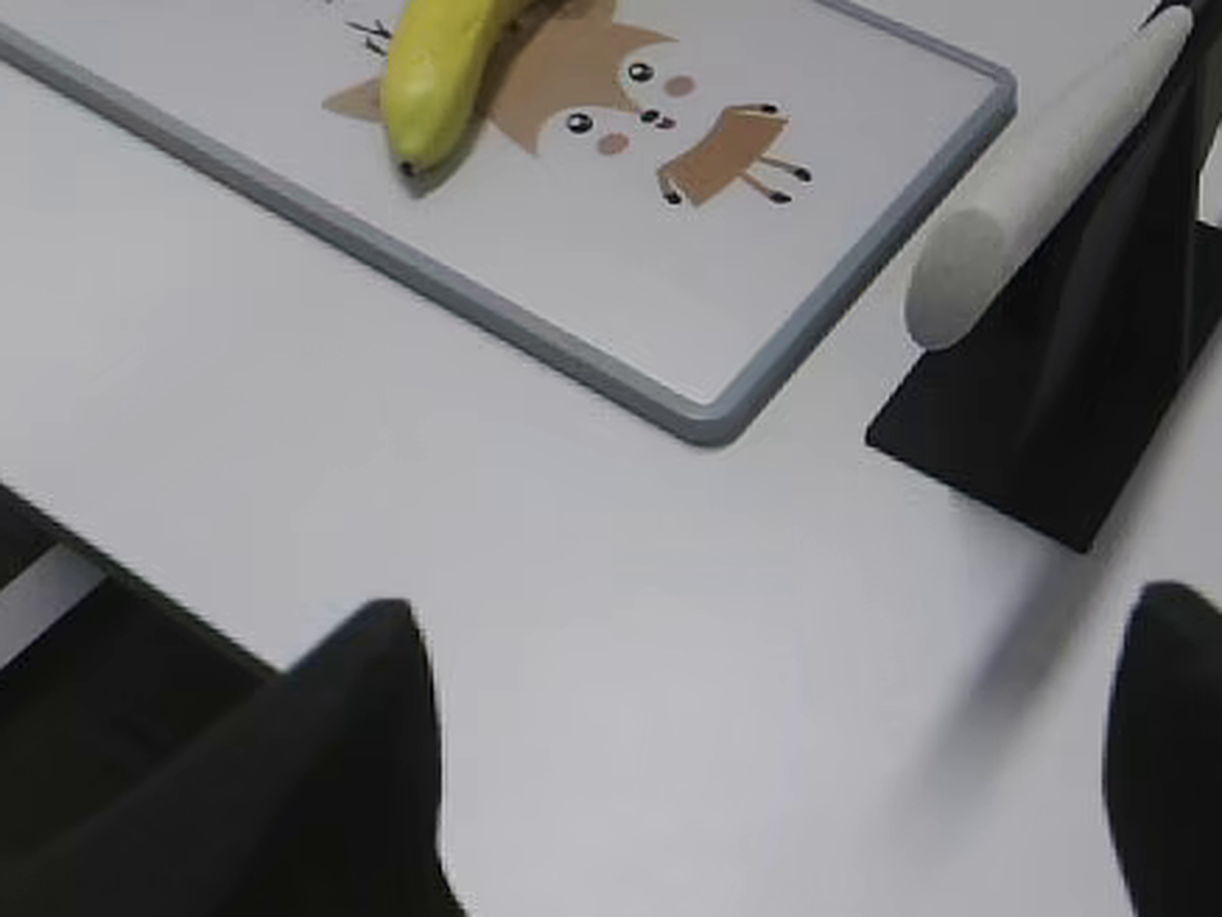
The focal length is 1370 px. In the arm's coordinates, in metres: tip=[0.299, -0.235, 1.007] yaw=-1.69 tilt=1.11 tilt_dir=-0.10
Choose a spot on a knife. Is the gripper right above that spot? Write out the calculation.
Knife: at (1044, 174)
Spot straight below the gripper: below the picture
Error right in the picture ≈ 0.056 m
Error up in the picture ≈ 0.173 m
Picture right, in the arm's axes = (cos(yaw), sin(yaw)) = (cos(-1.69), sin(-1.69)) = (-0.119, -0.993)
Picture up, in the arm's axes = (-sin(yaw), cos(yaw)) = (0.993, -0.119)
Move = error right × picture right + error up × picture up = 0.056 × (-0.119, -0.993) + 0.173 × (0.993, -0.119) = (0.165, -0.076) m
Target = tip + move = (0.299, -0.235) + (0.165, -0.076) = (0.464, -0.311) m
Distance to move = √(0.165² + (-0.076)²) = 0.182 m
Lined up (within 0.02 m)? 0.182 ≥ 0.02, so no
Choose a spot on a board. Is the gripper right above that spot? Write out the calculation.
Board: at (739, 395)
Spot straight below the gripper: below the picture
Error right in the picture ≈ -0.018 m
Error up in the picture ≈ 0.220 m
Picture right, in the arm's axes = (cos(yaw), sin(yaw)) = (cos(-1.69), sin(-1.69)) = (-0.119, -0.993)
Picture up, in the arm's axes = (-sin(yaw), cos(yaw)) = (0.993, -0.119)
Move = error right × picture right + error up × picture up = -0.018 × (-0.119, -0.993) + 0.220 × (0.993, -0.119) = (0.221, -0.008) m
Target = tip + move = (0.299, -0.235) + (0.221, -0.008) = (0.520, -0.243) m
Distance to move = √(0.221² + (-0.008)²) = 0.221 m
Lined up (within 0.02 m)? 0.221 ≥ 0.02, so no
